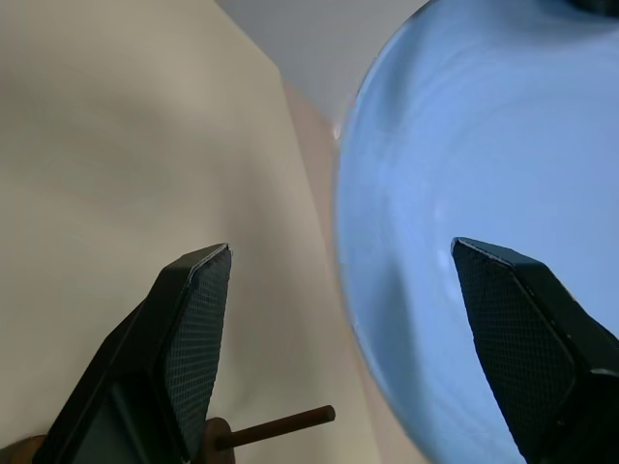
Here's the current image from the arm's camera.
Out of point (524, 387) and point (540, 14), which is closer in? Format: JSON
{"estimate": "point (524, 387)"}
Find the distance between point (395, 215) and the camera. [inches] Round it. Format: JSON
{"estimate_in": 5}
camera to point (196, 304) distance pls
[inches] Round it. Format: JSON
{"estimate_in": 3}
